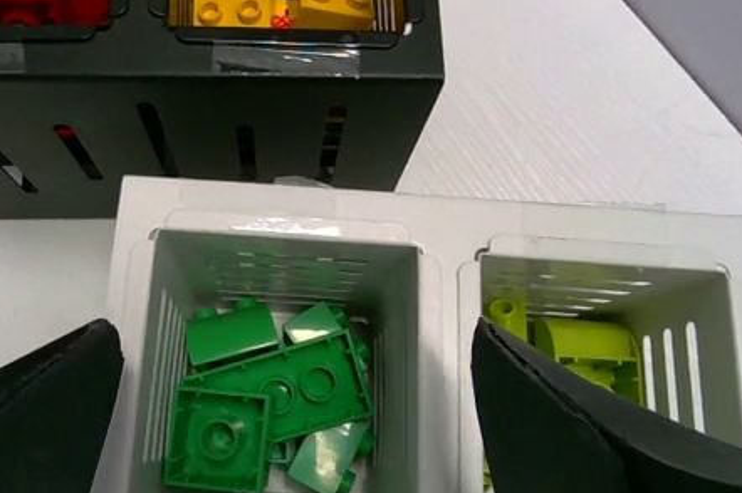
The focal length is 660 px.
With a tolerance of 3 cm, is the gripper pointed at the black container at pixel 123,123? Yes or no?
No.

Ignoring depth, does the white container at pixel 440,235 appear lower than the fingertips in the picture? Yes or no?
No.

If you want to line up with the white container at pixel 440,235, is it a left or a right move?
Right, that's it.

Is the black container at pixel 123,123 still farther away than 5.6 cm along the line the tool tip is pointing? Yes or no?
Yes.

